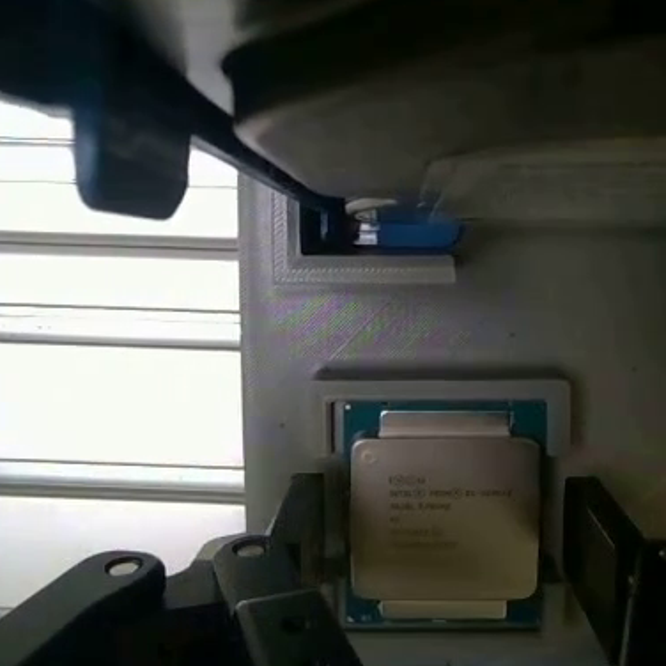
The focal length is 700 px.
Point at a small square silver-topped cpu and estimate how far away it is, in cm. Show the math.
Position in the image: (445, 509)
Edge pixels: (349, 518), (539, 518)
Span in the image = 539 - 349 = 190 px
Physical span: about 4.2 cm
Depth = focal length * physical span / span in the image = 700 * 4.2 / 190 = 15.5 cm
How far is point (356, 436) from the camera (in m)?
0.156
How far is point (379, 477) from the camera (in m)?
0.153
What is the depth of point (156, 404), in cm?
17.3
